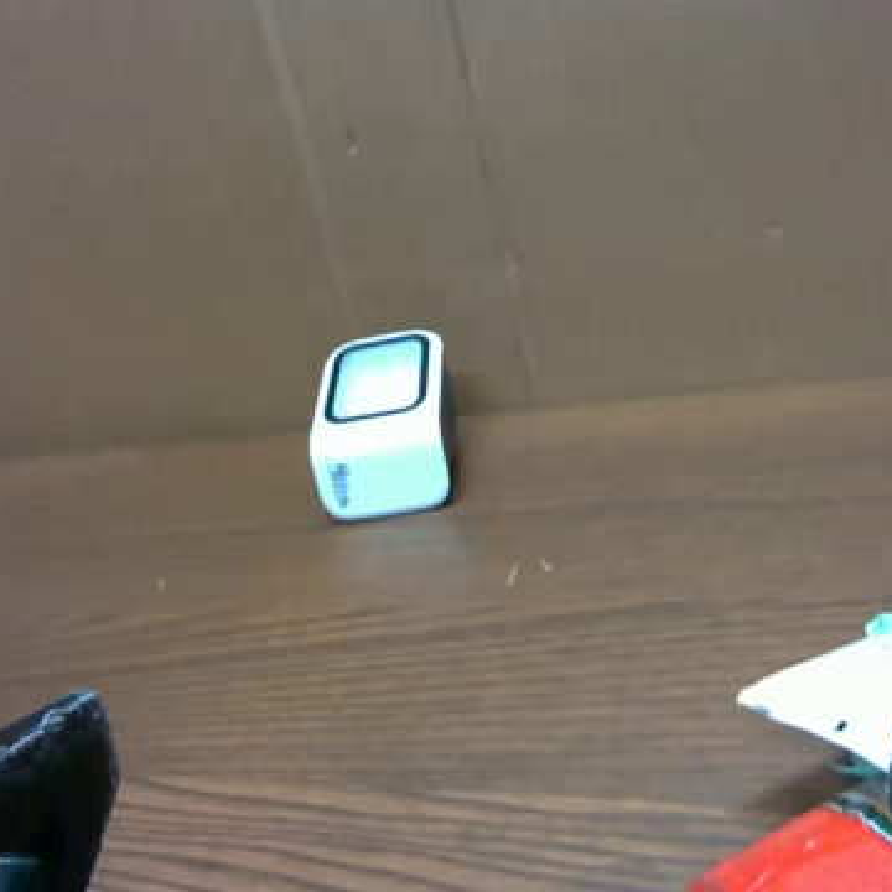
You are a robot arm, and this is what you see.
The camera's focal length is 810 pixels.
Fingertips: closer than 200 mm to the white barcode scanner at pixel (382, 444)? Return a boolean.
False
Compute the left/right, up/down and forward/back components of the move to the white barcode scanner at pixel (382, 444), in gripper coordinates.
77 mm to the left / 145 mm down / 398 mm forward
